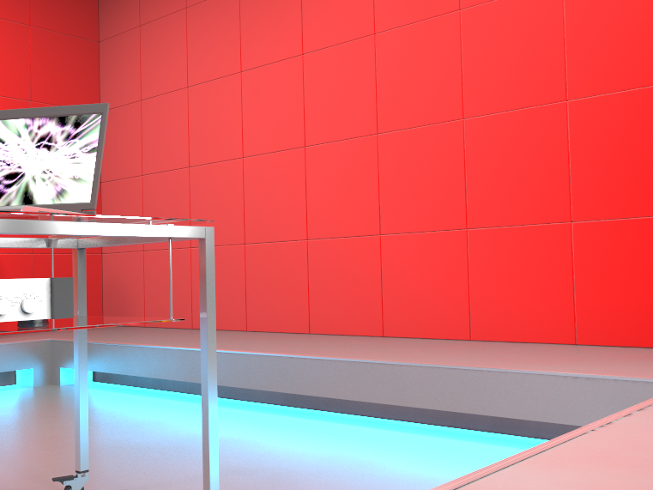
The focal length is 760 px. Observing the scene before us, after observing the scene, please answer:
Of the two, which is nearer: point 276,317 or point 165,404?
point 165,404

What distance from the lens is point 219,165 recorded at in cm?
457

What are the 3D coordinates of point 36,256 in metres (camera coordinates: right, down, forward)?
(-1.89, 0.07, 5.08)

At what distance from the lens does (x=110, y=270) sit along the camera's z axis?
535cm

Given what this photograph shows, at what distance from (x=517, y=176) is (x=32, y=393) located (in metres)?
2.65

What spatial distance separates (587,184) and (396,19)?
1293mm

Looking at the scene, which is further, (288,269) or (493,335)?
(288,269)

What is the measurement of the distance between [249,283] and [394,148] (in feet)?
4.10

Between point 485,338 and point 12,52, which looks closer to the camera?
point 485,338

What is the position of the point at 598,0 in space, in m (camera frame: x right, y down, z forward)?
(1.09, -0.98, 2.99)

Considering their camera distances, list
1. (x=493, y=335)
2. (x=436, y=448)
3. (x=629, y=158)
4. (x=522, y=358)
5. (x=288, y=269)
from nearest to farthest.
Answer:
(x=436, y=448) < (x=522, y=358) < (x=629, y=158) < (x=493, y=335) < (x=288, y=269)

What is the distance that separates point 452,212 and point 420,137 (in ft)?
1.32

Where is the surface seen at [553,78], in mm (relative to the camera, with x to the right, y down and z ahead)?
(945, -692, 3115)

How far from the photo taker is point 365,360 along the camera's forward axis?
275 centimetres

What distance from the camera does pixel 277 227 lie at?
13.9 feet

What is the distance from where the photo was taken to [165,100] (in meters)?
4.95

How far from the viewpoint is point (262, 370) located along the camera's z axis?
3.12 meters

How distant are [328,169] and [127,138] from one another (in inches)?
73.8

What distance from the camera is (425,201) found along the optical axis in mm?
3552

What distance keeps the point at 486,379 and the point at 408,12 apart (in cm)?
198

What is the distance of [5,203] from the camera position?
5.82 feet

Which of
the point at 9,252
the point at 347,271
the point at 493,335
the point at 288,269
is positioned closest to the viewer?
the point at 493,335

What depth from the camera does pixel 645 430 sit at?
1.42m
